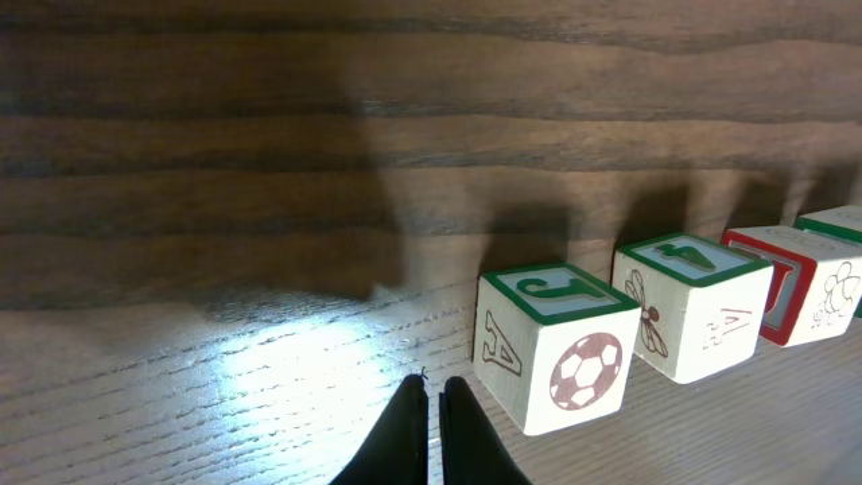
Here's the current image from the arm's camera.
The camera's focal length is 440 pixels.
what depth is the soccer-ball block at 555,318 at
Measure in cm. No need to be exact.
approximately 10 cm
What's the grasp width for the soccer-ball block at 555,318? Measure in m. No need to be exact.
approximately 0.04 m
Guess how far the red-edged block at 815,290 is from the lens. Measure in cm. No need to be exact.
approximately 13 cm
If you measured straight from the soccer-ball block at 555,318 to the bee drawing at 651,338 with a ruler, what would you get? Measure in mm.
approximately 47 mm
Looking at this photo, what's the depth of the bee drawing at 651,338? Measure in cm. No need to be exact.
approximately 12 cm
